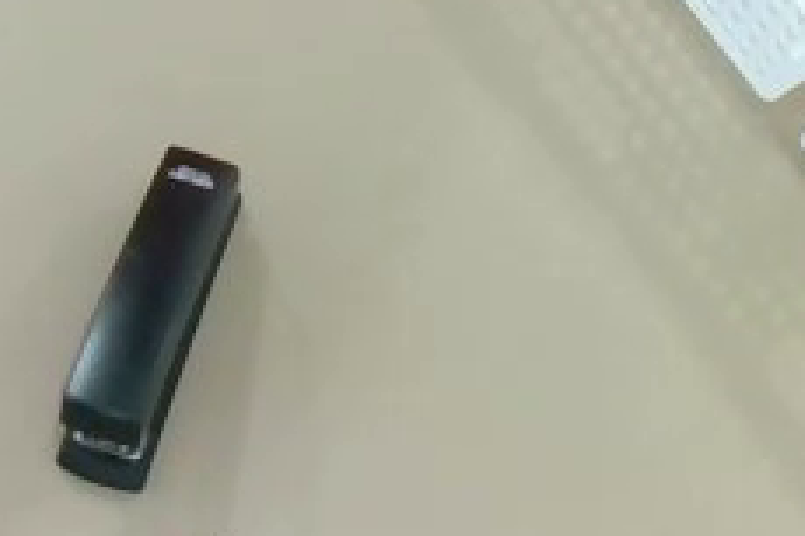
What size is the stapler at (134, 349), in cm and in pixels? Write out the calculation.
True size ≈ 12.2 cm
Endpoints: (88, 482), (202, 154)
Size in pixels = √((202 − 88)² + (482 − 154)²) = 347 px
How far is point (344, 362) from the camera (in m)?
0.47
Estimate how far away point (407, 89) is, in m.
0.52
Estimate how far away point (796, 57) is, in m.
0.52
